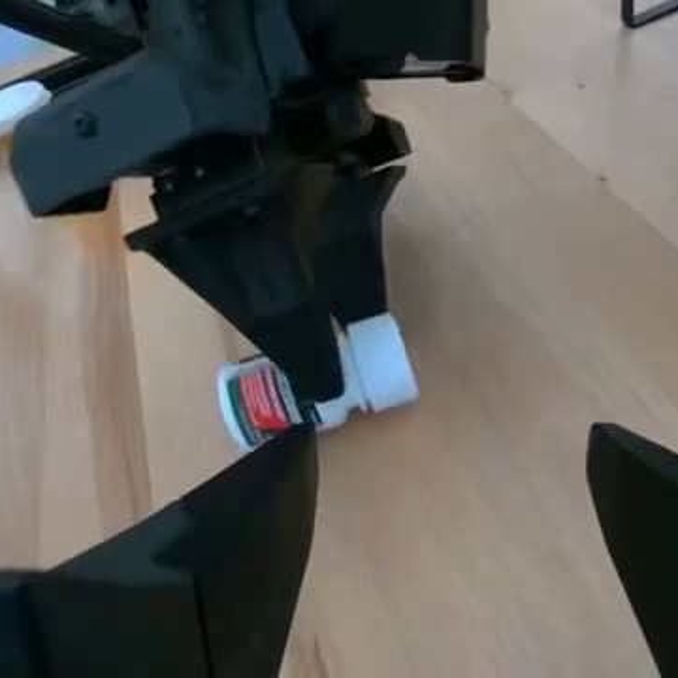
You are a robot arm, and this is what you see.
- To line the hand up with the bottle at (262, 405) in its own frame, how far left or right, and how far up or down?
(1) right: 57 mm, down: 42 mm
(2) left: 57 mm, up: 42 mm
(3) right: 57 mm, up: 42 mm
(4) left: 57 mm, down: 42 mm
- (4)
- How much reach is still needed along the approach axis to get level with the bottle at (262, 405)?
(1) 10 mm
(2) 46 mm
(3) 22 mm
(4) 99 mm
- (4)
